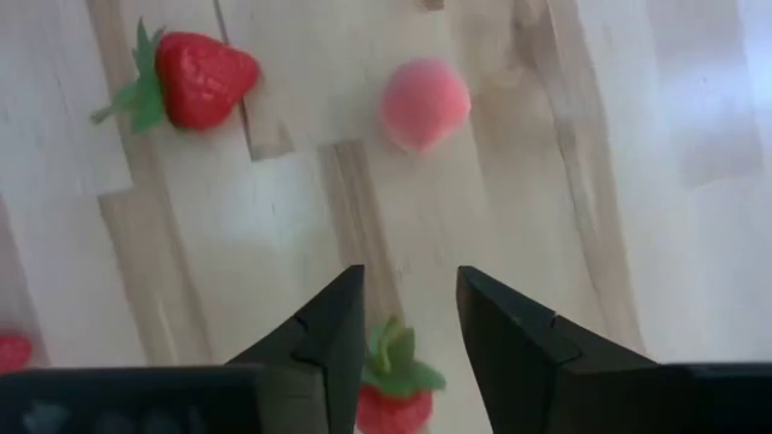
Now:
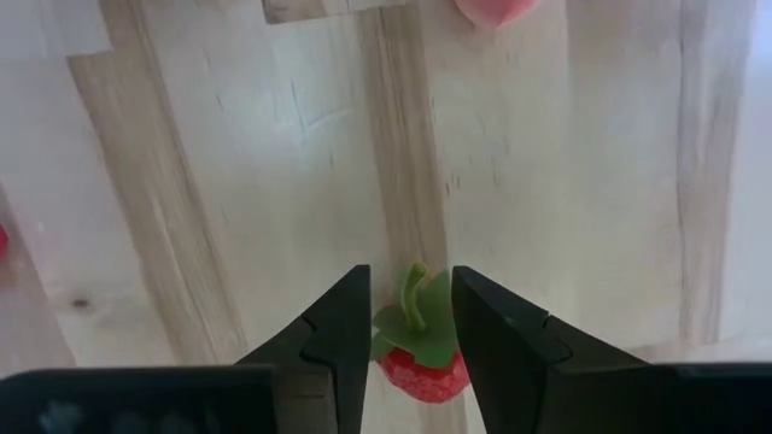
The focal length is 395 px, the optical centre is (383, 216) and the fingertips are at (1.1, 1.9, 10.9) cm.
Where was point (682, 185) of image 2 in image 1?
[588, 254]
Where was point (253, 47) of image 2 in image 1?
[242, 178]
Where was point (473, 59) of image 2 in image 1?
[409, 174]
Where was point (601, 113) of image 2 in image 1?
[512, 205]
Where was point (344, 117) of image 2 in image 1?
[312, 223]
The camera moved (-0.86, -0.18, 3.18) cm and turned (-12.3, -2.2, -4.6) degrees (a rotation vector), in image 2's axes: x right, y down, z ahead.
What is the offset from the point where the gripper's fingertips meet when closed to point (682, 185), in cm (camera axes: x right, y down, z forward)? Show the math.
In image 1: (588, 254)
Lens distortion: small
Without the rotation = (588, 254) rotated by (12.3, 2.2, 4.6) degrees = (607, 186)
Shift in x = 607 - 682 = -75 px
Pixels from centre = 607 - 383 = 224 px
Depth = (focal length * move right - pixels from centre * move ahead) / shift = (395 * (-0.86) - 224 * 3.18) / (-75) = (-339.7 - 712.32) / (-75) = -1052.02 / (-75) = 14.0 cm
Right of the camera = (x - centre x) * depth / focal length = (682 - 383) * 14.0 / 395 = 10.6 cm
Down from the camera = (y - centre y) * depth / focal length = (185 - 216) * 14.0 / 395 = -1.1 cm
Offset = (right, down, depth) - fingertips = (10.6, -1.1, 14.0) - (1.1, 1.9, 10.9) = (9.5, -3.0, 3.1) cm
If I closed now, would that point be between the fingertips? no
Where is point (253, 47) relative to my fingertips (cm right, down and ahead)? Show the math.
In image 1: (242, 178)
Lens distortion: small
Without the rotation = (242, 178) rotated by (12.3, 2.2, 4.6) degrees = (260, 79)
Shift in y = 79 - 47 = 32 px
Pixels from centre = 79 - 216 = -137 px
Depth = (focal length * move down - pixels from centre * move ahead) / shift = (395 * (-0.18) - (-137) * 3.18) / 32 = (-71.1 - (-435.66)) / 32 = 364.56 / 32 = 11.4 cm
Right of the camera = (x - centre x) * depth / focal length = (253 - 383) * 11.4 / 395 = -3.8 cm
Down from the camera = (y - centre y) * depth / focal length = (47 - 216) * 11.4 / 395 = -4.9 cm
Offset = (right, down, depth) - fingertips = (-3.8, -4.9, 11.4) - (1.1, 1.9, 10.9) = (-4.9, -6.8, 0.5) cm
If I closed now, would that point be between the fingertips? no
